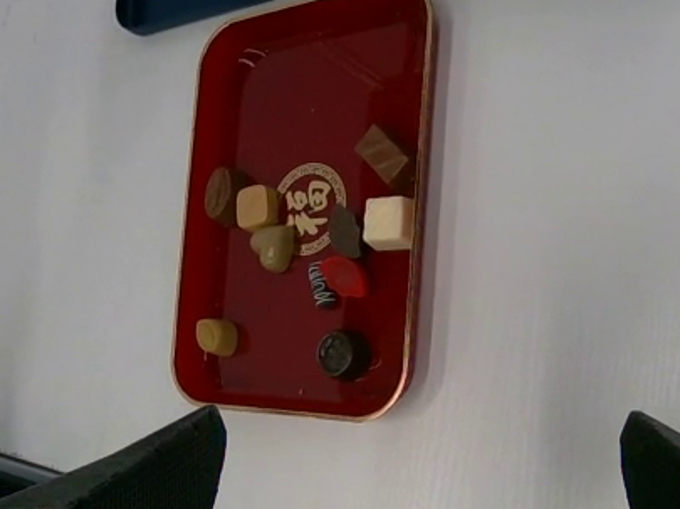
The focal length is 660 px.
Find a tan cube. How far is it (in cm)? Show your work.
Pixel: (390, 215)
Edges: (388, 197), (388, 251)
Size in the image = 251 - 197 = 54 px
Physical size ≈ 2.8 cm
Distance = focal length * physical size / size in the image = 660 * 2.8 / 54 = 34.2 cm
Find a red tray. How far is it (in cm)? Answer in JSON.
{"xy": [298, 81], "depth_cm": 39.9}
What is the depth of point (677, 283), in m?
0.291
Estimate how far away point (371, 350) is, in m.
0.358
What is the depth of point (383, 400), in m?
0.343
